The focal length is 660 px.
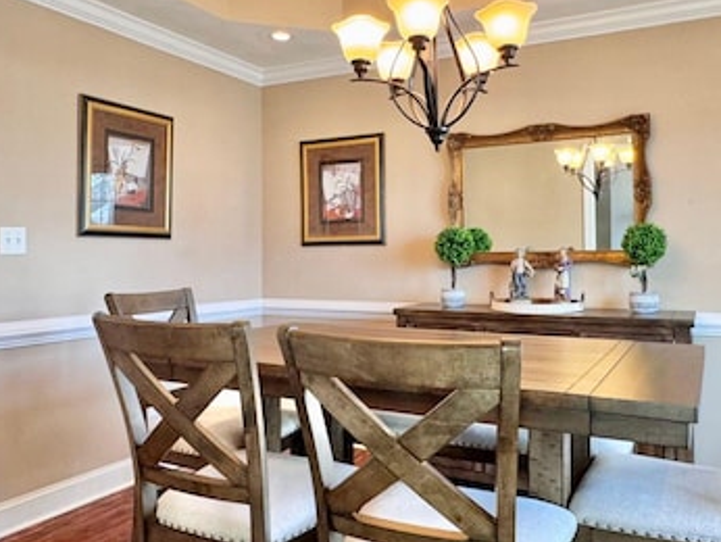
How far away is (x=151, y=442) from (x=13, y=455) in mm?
1711

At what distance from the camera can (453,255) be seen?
11.7 feet

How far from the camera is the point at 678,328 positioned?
2.82 metres

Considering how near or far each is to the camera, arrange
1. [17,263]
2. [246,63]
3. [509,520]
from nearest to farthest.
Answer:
1. [509,520]
2. [17,263]
3. [246,63]

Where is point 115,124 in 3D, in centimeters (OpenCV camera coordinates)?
(-123, -74, 330)

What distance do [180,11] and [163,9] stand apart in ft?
0.26

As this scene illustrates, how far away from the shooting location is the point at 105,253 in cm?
330

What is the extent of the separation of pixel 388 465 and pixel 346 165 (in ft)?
9.71

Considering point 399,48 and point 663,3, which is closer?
point 399,48

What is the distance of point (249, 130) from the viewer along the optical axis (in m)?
4.22

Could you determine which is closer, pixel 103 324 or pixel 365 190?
pixel 103 324

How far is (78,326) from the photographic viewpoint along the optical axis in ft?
10.3

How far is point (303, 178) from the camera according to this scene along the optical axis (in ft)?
13.7

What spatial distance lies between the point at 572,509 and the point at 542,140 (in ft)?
7.57

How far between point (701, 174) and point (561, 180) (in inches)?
26.0

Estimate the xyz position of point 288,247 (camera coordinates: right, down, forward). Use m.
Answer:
(-0.46, -0.16, 4.27)

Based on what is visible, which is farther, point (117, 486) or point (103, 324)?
point (117, 486)

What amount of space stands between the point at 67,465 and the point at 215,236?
1.49m

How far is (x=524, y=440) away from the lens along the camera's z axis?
2305 mm

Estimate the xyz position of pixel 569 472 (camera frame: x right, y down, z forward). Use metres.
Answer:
(0.55, 0.52, 1.74)

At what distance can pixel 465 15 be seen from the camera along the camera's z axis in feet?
10.8

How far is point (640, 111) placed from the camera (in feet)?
10.7

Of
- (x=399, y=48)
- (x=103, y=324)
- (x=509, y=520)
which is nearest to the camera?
(x=509, y=520)
